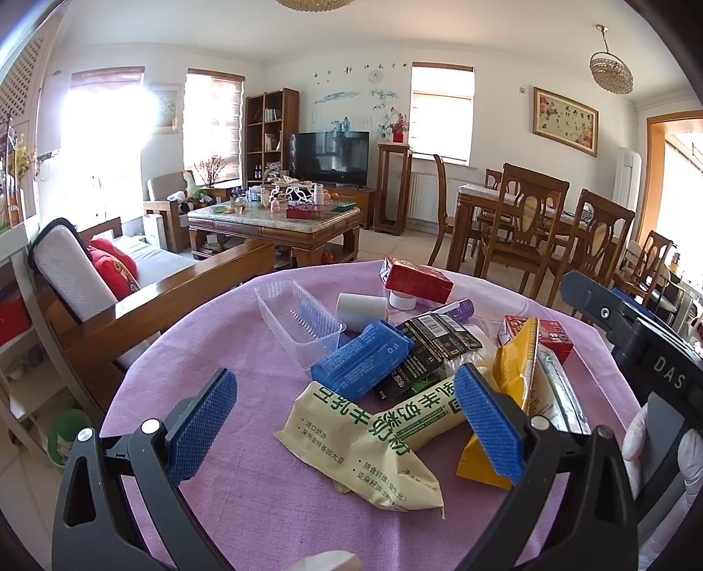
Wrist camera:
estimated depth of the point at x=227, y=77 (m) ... 2.71
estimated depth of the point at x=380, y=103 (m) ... 2.91
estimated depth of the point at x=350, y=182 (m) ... 3.29
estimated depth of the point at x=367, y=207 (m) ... 3.13
